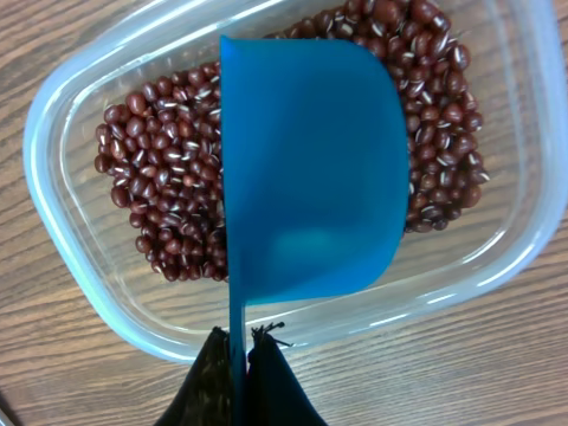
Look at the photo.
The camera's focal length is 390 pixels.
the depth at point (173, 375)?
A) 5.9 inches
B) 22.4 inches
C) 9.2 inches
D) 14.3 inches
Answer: C) 9.2 inches
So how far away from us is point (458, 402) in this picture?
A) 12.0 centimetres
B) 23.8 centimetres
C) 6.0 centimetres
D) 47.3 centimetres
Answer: B) 23.8 centimetres
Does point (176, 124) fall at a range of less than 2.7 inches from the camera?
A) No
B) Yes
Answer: A) No
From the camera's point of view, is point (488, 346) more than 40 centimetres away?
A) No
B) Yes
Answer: A) No
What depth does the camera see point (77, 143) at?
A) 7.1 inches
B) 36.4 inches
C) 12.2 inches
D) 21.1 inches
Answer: A) 7.1 inches
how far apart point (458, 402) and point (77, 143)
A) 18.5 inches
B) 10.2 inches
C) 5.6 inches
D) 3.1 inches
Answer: B) 10.2 inches
